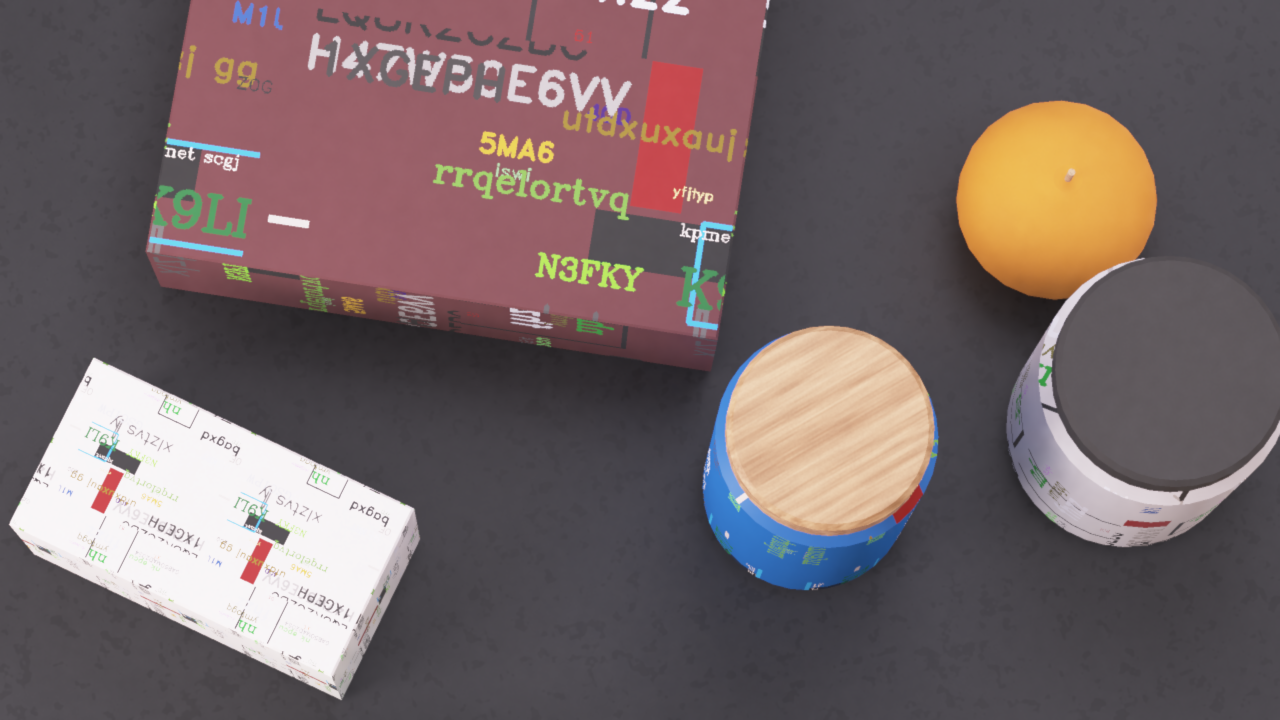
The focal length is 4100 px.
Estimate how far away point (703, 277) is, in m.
1.445
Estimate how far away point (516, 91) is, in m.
1.456
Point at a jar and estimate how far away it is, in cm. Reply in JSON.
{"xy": [818, 457], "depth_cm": 136.1}
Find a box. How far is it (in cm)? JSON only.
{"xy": [217, 528], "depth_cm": 141.1}
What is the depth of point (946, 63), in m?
1.525
